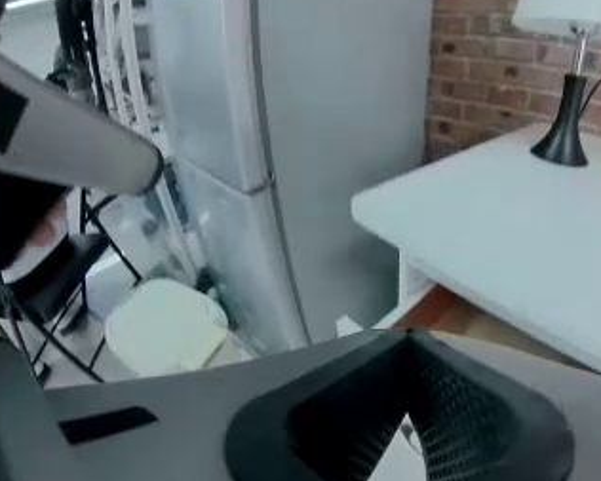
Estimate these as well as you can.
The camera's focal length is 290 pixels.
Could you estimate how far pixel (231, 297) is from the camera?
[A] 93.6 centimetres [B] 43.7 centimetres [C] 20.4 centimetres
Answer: A
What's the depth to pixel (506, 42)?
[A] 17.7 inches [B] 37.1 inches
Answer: A
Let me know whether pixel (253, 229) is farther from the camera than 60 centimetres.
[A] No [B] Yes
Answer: A
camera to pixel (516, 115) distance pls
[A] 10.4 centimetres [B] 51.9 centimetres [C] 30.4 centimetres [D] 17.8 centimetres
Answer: B
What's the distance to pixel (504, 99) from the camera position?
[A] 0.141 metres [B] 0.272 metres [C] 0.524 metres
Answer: C
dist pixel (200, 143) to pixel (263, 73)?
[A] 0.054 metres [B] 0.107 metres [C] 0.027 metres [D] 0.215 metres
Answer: D
